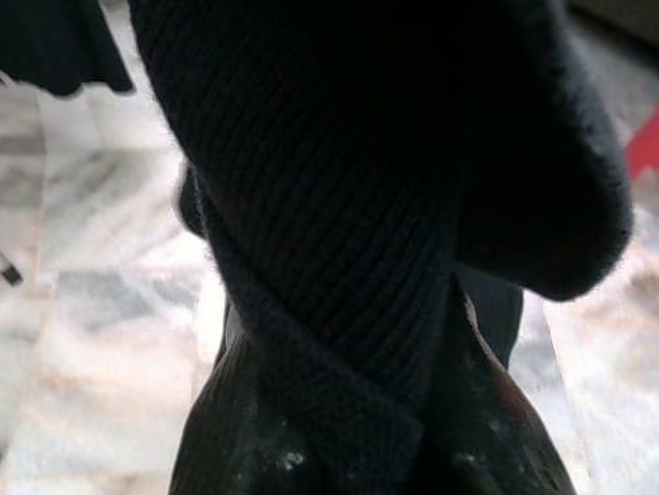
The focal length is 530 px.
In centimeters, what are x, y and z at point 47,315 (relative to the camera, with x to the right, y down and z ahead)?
(-47.4, 11.4, 86.2)

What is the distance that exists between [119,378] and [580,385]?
2.435 feet

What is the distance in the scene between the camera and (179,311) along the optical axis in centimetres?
87.9

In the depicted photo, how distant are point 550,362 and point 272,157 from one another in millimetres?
933

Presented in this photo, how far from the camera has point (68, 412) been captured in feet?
2.552

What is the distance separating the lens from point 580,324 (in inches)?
36.59

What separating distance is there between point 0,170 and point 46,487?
0.647m

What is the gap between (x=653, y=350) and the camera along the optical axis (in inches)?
35.99

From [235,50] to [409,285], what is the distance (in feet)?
0.098

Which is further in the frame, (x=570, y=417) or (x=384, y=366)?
(x=570, y=417)

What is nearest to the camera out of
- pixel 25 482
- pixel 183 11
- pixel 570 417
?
pixel 183 11

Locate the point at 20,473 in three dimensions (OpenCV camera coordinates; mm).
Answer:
(-445, 325, 728)

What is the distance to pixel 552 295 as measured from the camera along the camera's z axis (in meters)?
0.073

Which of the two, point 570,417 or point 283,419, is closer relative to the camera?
point 283,419

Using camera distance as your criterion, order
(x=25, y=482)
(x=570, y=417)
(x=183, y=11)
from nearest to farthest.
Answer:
(x=183, y=11), (x=25, y=482), (x=570, y=417)

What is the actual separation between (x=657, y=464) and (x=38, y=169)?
3.989 feet

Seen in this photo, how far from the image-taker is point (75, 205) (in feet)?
3.264

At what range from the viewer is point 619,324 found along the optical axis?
3.071 ft

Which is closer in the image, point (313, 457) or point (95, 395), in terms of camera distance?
point (313, 457)

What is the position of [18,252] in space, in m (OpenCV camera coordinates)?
(-0.562, 0.010, 0.928)

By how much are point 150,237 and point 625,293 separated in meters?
0.874

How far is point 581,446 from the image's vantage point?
81.4cm

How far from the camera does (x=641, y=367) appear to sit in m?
0.895
